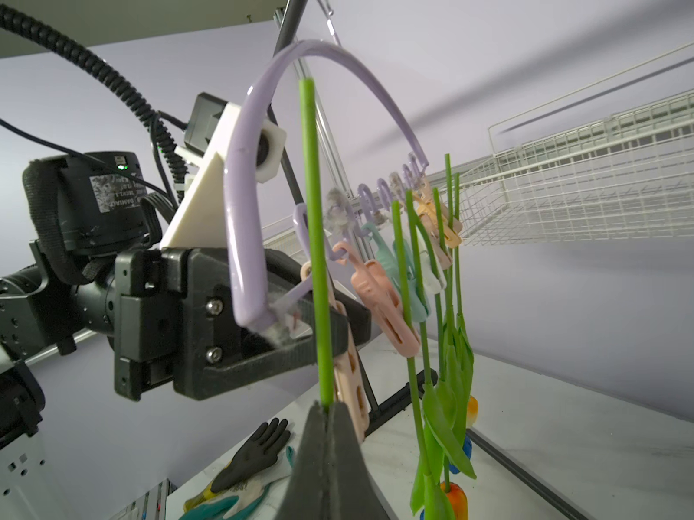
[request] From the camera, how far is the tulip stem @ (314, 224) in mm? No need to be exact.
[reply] 88 millimeters
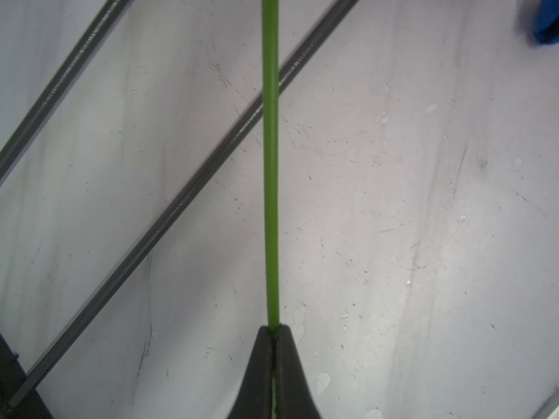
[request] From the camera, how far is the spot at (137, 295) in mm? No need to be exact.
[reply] 237 millimeters
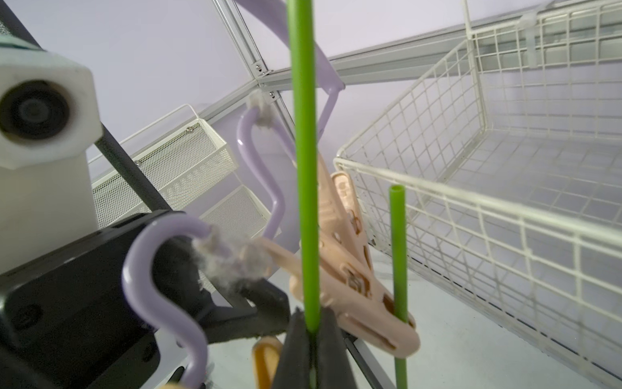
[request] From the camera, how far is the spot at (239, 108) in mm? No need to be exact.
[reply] 604 millimeters
